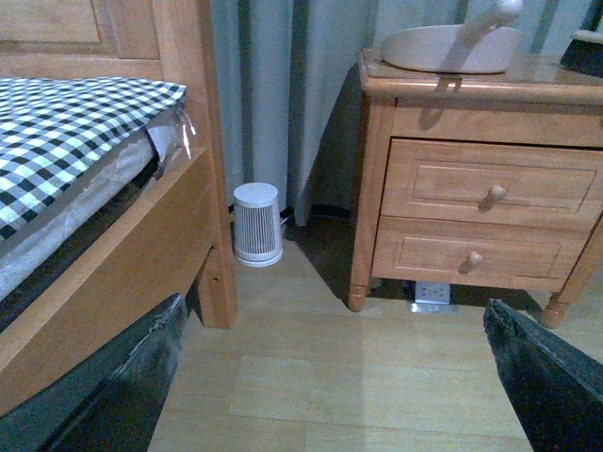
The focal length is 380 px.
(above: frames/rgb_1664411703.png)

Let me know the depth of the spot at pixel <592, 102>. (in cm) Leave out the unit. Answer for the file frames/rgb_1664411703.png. 53.3
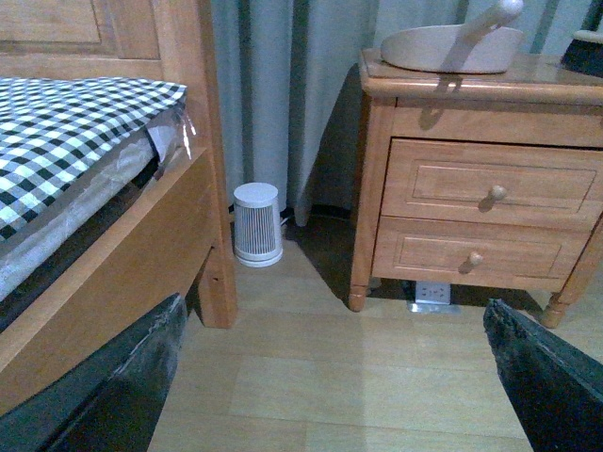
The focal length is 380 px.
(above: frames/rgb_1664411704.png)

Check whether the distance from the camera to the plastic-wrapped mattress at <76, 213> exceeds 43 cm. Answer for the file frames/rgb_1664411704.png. No.
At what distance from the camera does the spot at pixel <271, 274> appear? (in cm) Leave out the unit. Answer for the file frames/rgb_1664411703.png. 94.9
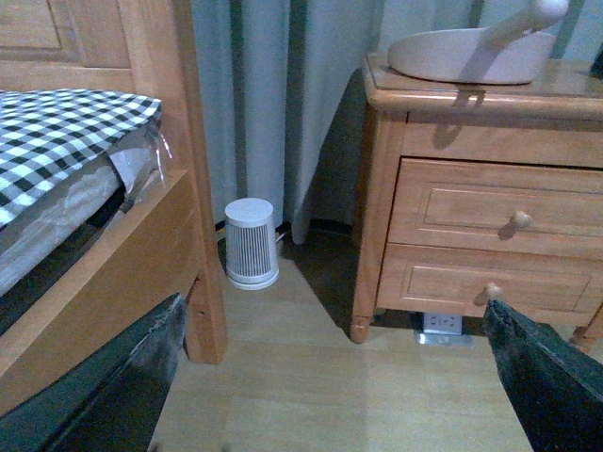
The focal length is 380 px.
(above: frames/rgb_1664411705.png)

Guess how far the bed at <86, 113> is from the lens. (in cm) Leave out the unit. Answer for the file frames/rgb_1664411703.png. 36.0
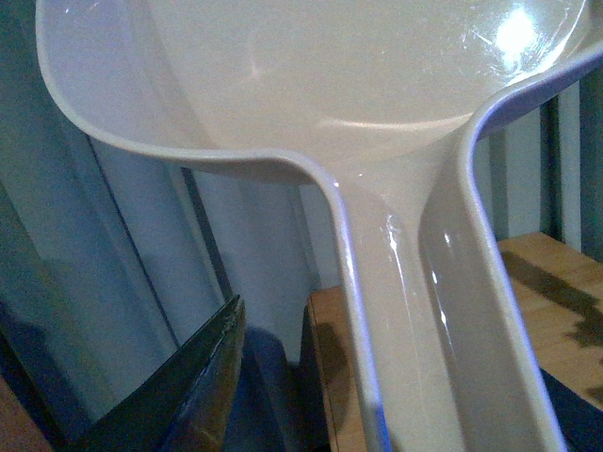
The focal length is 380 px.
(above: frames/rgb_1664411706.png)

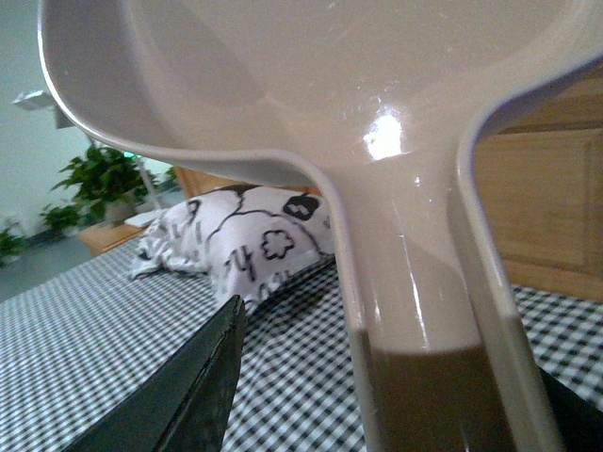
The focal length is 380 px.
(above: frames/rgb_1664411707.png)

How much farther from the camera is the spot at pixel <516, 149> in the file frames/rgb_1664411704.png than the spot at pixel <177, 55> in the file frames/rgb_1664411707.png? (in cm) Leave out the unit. 41.8
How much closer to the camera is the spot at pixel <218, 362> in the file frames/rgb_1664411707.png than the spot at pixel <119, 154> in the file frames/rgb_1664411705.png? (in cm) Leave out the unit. 28.7
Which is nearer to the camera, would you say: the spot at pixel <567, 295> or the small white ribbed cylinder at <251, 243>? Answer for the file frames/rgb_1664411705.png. spot at pixel <567, 295>
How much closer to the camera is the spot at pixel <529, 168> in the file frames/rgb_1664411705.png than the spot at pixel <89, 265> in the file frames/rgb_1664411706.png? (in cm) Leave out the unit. 19.0
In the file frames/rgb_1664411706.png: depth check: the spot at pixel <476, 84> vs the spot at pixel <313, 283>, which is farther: spot at pixel <313, 283>
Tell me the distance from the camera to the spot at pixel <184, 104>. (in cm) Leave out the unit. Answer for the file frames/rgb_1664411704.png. 51.5
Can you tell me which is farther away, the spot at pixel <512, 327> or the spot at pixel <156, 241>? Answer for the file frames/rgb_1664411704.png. spot at pixel <156, 241>
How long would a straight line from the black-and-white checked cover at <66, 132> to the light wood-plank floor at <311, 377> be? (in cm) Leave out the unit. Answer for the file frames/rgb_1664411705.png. 56.8
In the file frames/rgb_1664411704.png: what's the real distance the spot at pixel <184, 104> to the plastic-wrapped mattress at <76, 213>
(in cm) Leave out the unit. 25.9
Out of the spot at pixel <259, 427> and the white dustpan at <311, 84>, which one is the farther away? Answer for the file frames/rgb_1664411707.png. spot at pixel <259, 427>
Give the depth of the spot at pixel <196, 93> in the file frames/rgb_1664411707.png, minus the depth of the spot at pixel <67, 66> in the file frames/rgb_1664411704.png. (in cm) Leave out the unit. -34.2
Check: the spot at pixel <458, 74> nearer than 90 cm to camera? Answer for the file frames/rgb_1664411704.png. Yes.
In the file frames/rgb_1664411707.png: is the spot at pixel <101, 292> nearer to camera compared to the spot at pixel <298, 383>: No.
